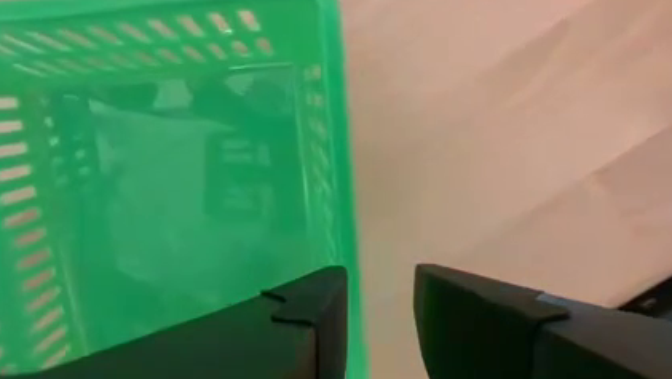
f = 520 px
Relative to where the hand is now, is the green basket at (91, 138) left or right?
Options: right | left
left

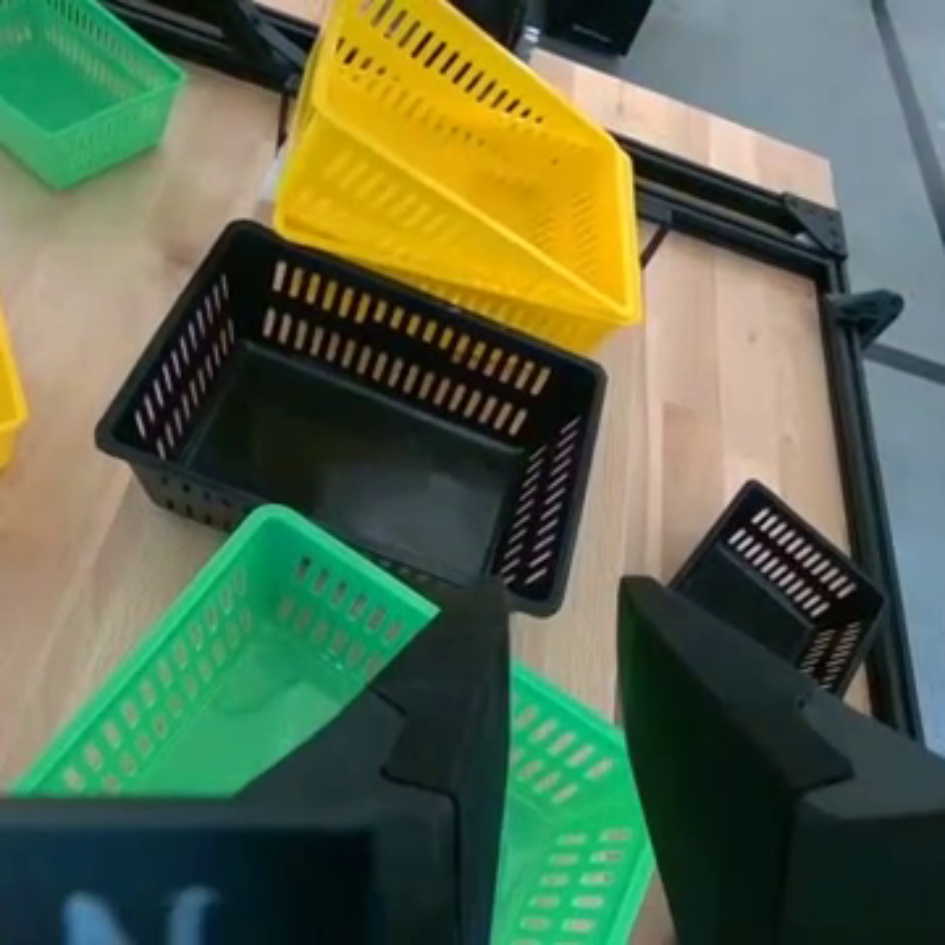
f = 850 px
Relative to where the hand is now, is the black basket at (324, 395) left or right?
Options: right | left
left

